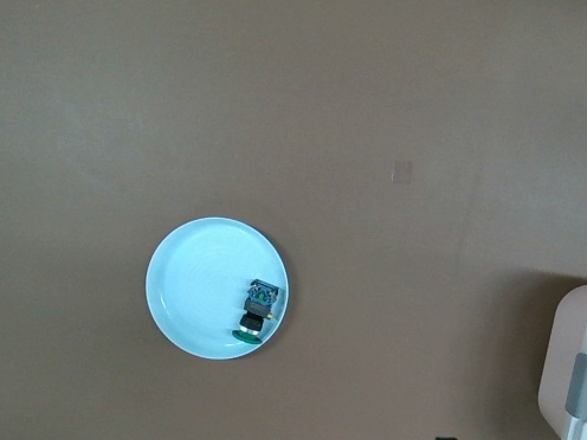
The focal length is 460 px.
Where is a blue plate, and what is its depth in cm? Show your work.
Pixel: (204, 267)
Opposite edges: (146, 288), (286, 288)
Size in the image = 286 - 146 = 140 px
Physical size: about 18.3 cm
Distance from the camera = focal length * physical size / size in the image = 460 * 18.3 / 140 = 60.1 cm
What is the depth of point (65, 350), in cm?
62.2
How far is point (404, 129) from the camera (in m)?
0.577
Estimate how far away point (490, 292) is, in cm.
59.9
